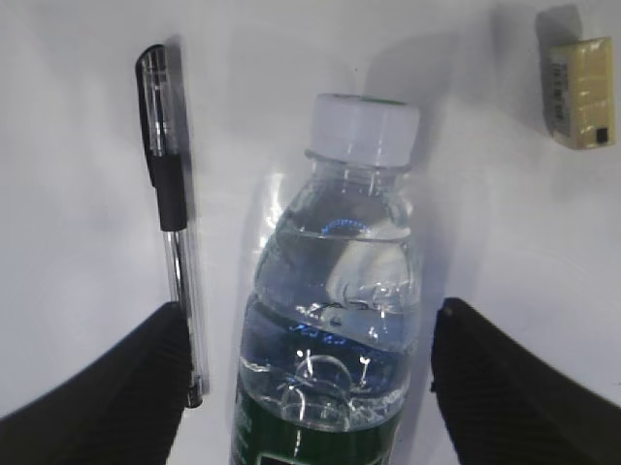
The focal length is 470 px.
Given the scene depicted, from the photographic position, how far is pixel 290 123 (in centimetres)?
17.8

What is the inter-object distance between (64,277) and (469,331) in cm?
18.4

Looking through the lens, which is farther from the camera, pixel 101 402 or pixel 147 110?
pixel 147 110

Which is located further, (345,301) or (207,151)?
(207,151)

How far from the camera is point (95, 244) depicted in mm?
206

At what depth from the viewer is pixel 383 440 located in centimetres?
15.6

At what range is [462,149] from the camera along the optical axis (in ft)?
0.566

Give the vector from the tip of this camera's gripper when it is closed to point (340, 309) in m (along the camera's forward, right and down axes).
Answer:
(0.022, 0.009, 0.003)

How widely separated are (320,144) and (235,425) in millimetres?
104

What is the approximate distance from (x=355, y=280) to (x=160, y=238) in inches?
3.76

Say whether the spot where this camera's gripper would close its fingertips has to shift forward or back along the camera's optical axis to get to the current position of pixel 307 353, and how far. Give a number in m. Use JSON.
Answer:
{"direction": "forward", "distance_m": 0.025}

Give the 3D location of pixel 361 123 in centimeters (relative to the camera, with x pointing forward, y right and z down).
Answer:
(13.5, 1.4, -2.6)

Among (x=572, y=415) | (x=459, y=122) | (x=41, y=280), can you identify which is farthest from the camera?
(x=41, y=280)

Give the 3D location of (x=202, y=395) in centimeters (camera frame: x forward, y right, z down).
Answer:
(21.9, -5.0, 8.3)

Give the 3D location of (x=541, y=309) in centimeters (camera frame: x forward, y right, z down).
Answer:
(18.6, 8.9, 3.7)

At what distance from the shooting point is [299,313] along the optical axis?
5.69 inches

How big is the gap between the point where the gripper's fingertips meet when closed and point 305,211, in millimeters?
36

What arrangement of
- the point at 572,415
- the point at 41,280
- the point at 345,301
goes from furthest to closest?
the point at 41,280 → the point at 345,301 → the point at 572,415

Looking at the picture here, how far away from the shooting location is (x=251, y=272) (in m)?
0.199

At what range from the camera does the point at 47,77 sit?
0.613 feet

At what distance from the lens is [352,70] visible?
0.169 m

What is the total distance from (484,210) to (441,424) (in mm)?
98

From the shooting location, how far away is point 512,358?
8.7cm

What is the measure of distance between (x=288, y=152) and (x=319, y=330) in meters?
0.071

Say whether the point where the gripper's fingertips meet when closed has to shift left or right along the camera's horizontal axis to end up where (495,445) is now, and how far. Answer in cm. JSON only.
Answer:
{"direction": "right", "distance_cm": 3.4}

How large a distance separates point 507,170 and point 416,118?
1.73 inches
